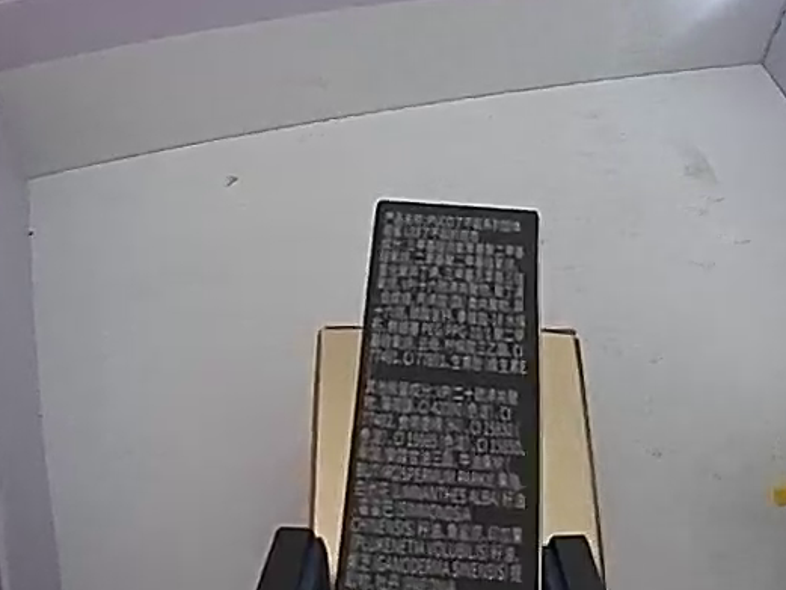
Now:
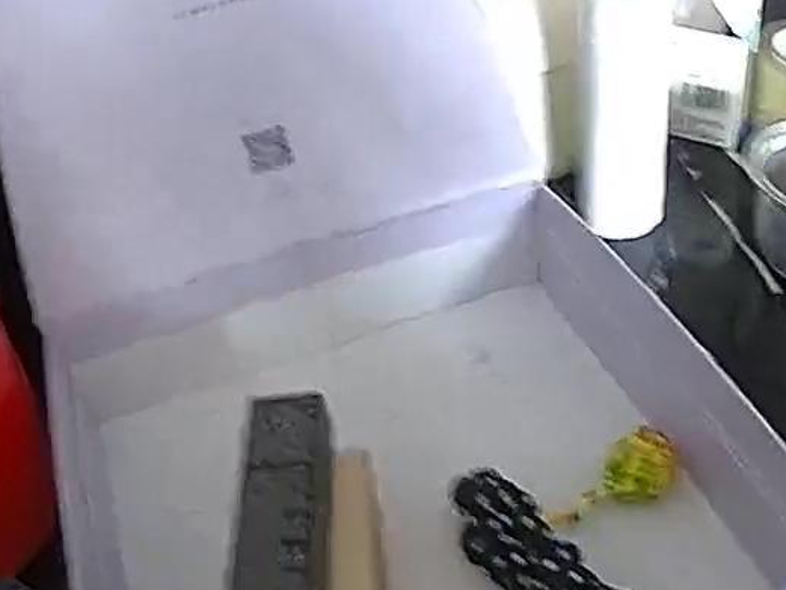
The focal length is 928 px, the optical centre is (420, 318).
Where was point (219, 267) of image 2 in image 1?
out of view
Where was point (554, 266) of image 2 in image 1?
out of view
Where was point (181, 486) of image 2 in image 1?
[168, 321]
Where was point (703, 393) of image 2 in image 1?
out of view
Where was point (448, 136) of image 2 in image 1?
out of view
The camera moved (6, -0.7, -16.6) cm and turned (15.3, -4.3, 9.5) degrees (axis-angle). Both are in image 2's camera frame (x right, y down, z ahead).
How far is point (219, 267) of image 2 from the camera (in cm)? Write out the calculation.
Match in image 1: out of view, so can't triangulate
Depth by eye ≈ 36.8 cm
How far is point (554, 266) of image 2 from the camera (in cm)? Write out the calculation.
Match in image 1: out of view, so can't triangulate
Depth by eye ≈ 40.7 cm
